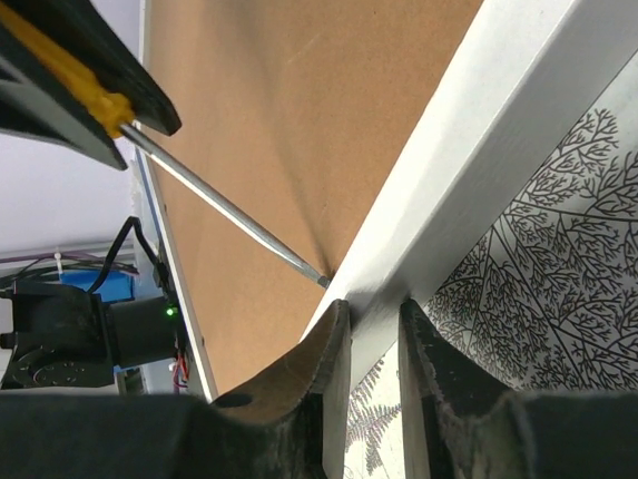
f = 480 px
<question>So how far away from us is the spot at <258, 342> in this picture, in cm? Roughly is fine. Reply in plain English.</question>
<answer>The camera is 24 centimeters from the spot at <258, 342>.</answer>
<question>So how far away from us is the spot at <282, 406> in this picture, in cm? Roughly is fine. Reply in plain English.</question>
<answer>The camera is 7 centimeters from the spot at <282, 406>.</answer>
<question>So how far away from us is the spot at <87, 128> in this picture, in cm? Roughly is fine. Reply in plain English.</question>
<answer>The camera is 16 centimeters from the spot at <87, 128>.</answer>
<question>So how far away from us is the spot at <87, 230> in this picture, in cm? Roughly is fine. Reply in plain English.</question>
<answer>The camera is 80 centimeters from the spot at <87, 230>.</answer>
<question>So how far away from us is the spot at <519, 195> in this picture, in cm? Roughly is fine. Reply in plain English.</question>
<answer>The camera is 11 centimeters from the spot at <519, 195>.</answer>
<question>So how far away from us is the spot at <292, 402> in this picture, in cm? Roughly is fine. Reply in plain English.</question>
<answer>The camera is 7 centimeters from the spot at <292, 402>.</answer>
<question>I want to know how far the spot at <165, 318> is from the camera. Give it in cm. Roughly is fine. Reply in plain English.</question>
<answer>About 48 centimeters.</answer>
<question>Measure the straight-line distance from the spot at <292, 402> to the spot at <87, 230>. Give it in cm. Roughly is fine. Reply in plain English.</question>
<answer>Around 81 centimeters.</answer>
